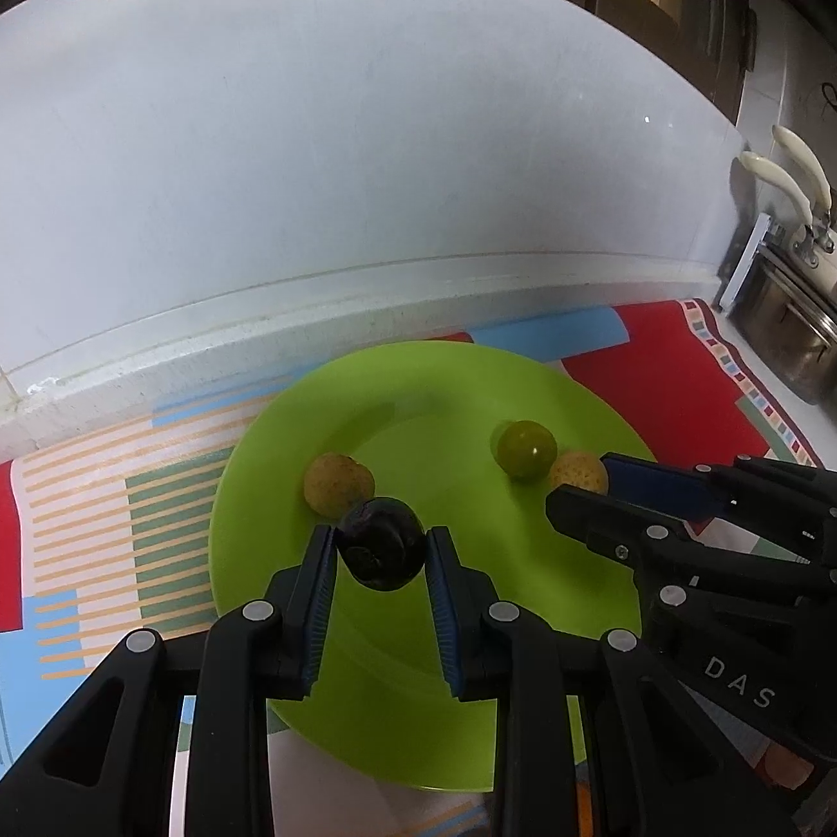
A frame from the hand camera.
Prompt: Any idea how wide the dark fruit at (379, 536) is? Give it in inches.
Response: 1.0 in

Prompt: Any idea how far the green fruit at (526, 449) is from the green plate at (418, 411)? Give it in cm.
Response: 6.0 cm

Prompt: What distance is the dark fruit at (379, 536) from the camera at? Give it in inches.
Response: 4.2 in

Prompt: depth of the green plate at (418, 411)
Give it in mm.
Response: 205 mm

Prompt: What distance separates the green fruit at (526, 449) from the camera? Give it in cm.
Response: 17.4 cm

